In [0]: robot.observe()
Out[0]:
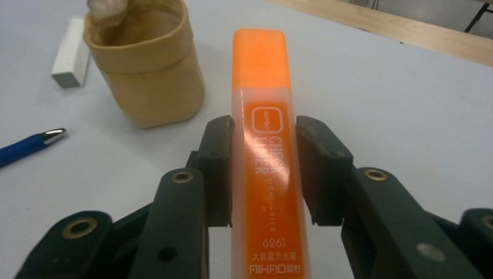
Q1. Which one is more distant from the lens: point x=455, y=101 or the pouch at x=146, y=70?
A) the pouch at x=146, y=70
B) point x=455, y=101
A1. B) point x=455, y=101

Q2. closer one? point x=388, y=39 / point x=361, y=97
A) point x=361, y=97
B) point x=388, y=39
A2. A) point x=361, y=97

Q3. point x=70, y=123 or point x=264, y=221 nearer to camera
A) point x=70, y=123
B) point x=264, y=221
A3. B) point x=264, y=221

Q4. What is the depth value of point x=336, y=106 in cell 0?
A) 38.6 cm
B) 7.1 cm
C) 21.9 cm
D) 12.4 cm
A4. C) 21.9 cm

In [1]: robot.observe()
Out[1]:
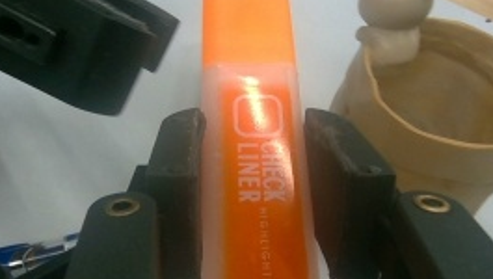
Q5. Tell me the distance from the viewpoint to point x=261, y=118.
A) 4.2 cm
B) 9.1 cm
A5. B) 9.1 cm

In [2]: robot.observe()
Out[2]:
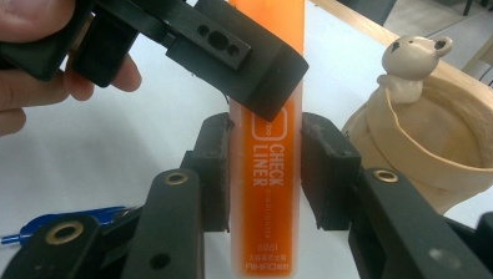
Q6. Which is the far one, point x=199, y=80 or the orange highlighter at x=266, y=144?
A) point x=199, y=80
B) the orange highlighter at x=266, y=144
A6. A) point x=199, y=80

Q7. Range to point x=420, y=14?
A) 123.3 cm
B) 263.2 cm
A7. B) 263.2 cm

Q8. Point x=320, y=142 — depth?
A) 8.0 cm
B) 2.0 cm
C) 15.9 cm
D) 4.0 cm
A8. A) 8.0 cm

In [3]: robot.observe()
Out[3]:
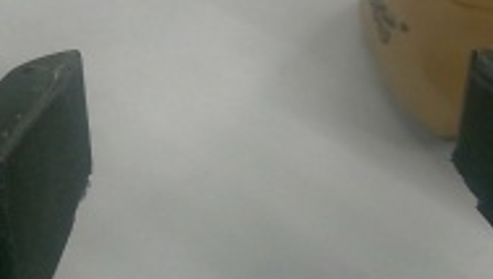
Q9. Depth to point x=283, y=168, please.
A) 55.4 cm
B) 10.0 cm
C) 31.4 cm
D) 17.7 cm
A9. D) 17.7 cm

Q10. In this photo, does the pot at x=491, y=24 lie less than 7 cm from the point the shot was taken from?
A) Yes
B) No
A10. B) No

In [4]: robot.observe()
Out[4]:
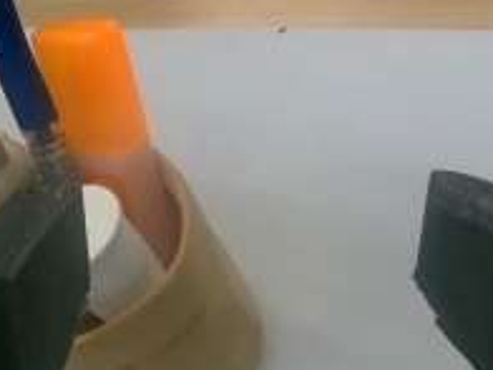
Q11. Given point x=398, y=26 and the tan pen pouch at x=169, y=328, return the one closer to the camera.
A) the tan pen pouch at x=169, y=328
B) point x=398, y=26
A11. A) the tan pen pouch at x=169, y=328

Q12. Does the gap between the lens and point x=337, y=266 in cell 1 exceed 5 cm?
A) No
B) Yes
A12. B) Yes

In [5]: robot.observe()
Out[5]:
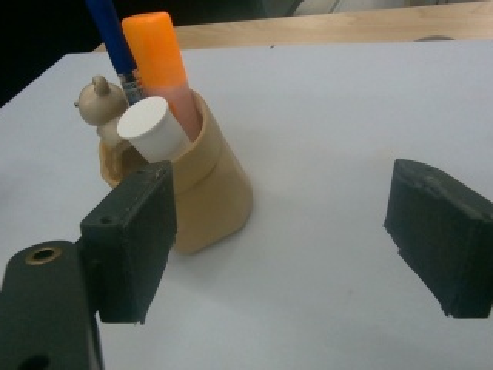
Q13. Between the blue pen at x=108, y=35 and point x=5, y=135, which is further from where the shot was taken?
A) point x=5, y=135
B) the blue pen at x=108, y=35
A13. A) point x=5, y=135

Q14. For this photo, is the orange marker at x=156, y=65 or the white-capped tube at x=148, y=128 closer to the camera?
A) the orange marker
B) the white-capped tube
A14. B) the white-capped tube

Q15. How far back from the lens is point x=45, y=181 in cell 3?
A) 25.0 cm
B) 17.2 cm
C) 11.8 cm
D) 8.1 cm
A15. D) 8.1 cm

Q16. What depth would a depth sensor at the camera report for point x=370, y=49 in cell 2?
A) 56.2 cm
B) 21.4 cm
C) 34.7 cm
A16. C) 34.7 cm

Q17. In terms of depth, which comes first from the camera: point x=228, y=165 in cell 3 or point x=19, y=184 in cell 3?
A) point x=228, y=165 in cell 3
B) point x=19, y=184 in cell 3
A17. B) point x=19, y=184 in cell 3

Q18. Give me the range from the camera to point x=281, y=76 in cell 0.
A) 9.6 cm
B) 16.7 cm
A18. A) 9.6 cm

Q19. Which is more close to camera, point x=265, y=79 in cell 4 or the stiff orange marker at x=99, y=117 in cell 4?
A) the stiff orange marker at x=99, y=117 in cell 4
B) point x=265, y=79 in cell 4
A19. A) the stiff orange marker at x=99, y=117 in cell 4

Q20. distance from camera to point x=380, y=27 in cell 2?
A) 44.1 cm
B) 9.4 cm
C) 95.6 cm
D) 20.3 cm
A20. A) 44.1 cm

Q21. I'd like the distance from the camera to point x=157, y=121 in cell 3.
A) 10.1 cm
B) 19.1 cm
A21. B) 19.1 cm

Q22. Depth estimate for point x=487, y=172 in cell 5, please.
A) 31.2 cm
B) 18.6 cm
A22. B) 18.6 cm

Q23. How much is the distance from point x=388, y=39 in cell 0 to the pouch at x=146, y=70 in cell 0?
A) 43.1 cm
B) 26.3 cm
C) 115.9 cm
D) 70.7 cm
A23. B) 26.3 cm

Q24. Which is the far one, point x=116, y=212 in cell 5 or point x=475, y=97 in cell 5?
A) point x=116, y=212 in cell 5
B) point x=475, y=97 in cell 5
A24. B) point x=475, y=97 in cell 5

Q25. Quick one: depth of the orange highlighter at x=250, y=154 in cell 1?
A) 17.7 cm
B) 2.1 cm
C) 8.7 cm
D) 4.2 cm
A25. C) 8.7 cm

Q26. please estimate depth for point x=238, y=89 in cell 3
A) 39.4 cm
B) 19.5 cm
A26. B) 19.5 cm

